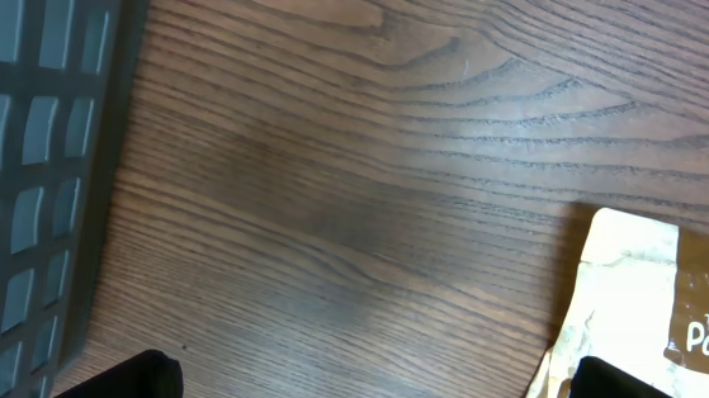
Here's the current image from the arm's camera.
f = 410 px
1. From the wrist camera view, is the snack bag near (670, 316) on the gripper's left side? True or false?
False
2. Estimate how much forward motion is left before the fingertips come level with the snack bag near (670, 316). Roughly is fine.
Approximately 10 cm
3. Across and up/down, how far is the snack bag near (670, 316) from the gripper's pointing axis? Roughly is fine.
16 cm to the right, 6 cm down
